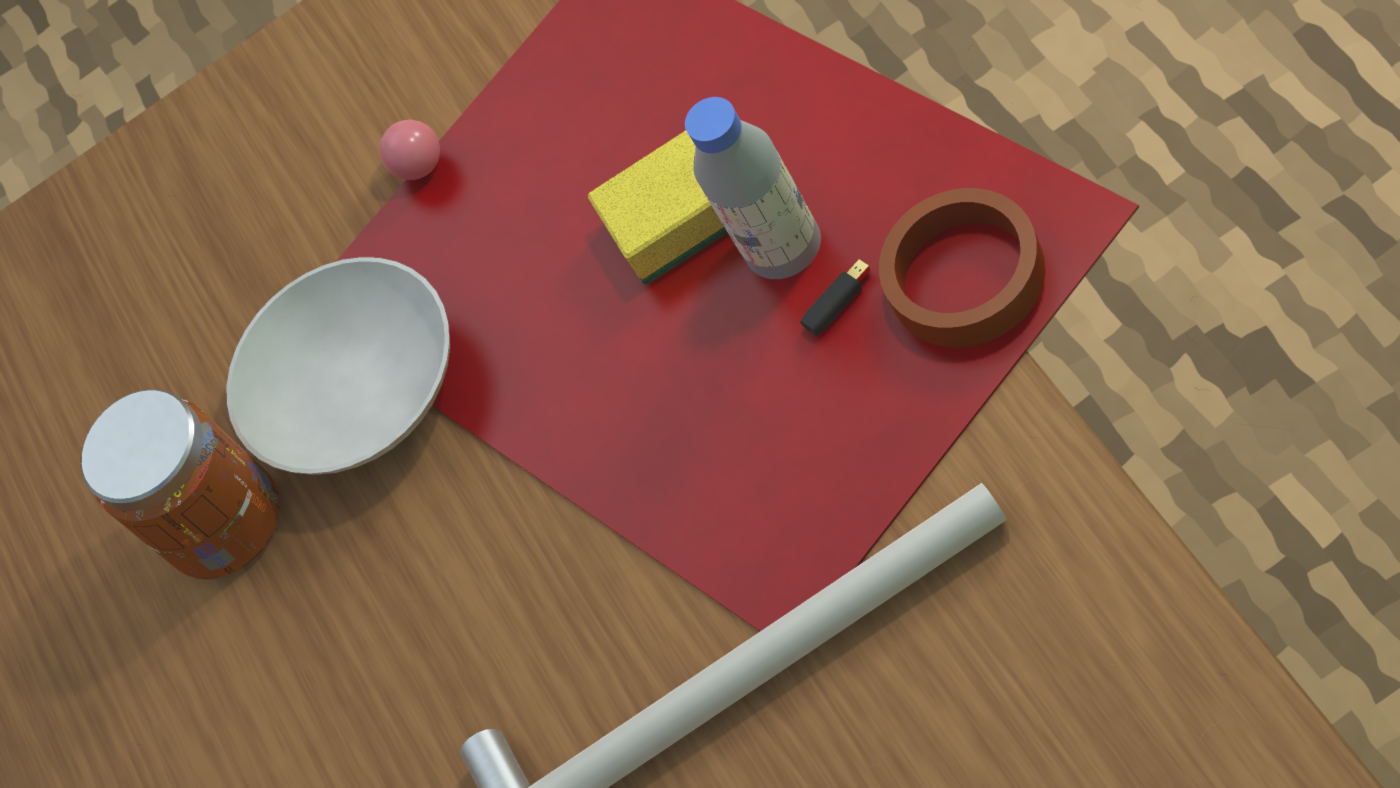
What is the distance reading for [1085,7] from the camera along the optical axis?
2460 millimetres

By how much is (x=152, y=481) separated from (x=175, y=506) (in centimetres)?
2.2

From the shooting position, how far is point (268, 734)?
1.51m

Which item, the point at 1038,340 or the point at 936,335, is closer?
the point at 936,335

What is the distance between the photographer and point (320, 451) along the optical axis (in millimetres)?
1588

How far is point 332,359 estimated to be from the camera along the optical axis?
162.6cm

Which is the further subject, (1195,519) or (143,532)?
(1195,519)

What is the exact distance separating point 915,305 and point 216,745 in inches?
19.60

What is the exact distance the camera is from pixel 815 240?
5.050 ft

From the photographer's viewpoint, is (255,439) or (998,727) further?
(255,439)

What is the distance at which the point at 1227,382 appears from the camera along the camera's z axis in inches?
87.36

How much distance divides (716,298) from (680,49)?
198 mm

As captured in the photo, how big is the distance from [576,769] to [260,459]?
1.014ft

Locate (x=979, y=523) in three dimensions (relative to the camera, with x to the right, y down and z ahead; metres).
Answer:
(0.156, 0.072, 1.402)

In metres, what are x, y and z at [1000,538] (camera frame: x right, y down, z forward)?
(0.169, 0.081, 1.416)

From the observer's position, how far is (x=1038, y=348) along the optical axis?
2298 mm

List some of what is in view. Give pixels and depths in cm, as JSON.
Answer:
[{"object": "bottle", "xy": [751, 191], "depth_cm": 146.5}]

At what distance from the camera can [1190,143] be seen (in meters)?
2.35
